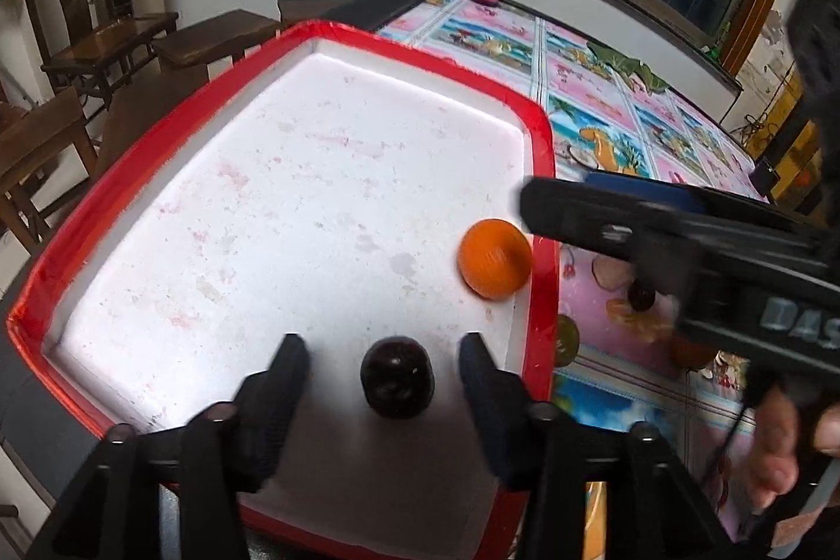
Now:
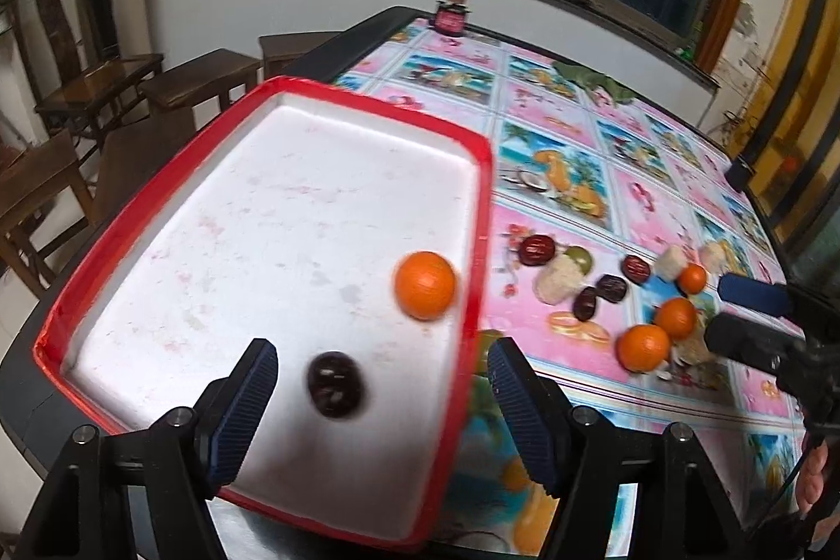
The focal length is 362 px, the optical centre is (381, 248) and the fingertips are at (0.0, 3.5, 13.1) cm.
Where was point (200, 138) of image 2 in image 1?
[222, 79]
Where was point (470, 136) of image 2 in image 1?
[522, 102]
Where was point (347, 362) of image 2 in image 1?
[417, 351]
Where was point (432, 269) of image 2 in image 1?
[505, 240]
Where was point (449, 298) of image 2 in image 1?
[523, 275]
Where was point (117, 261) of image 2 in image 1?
[116, 215]
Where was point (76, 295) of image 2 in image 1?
[63, 256]
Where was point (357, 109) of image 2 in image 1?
[401, 62]
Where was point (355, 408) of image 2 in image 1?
[421, 406]
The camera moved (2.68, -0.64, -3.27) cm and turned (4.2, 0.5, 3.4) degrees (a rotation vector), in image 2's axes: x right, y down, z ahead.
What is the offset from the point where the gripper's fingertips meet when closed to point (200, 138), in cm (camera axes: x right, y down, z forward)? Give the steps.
Match in image 1: (222, 79)
Lens distortion: too large to triangulate
Depth ≈ 22.7 cm
Right of the camera ≈ -12.9 cm
Down from the camera ≈ -7.9 cm
From the fingertips = (right, down, depth) − fingertips = (-12.9, -7.9, 22.7) − (0.0, 3.5, 13.1) = (-12.9, -11.4, 9.6) cm
Between the fingers? no
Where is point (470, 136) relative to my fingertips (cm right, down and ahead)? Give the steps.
Match in image 1: (522, 102)
Lens distortion: too large to triangulate
Depth ≈ 29.5 cm
Right of the camera ≈ 7.7 cm
Down from the camera ≈ -9.6 cm
From the fingertips = (right, down, depth) − fingertips = (7.7, -9.6, 29.5) − (0.0, 3.5, 13.1) = (7.7, -13.1, 16.4) cm
Between the fingers? no
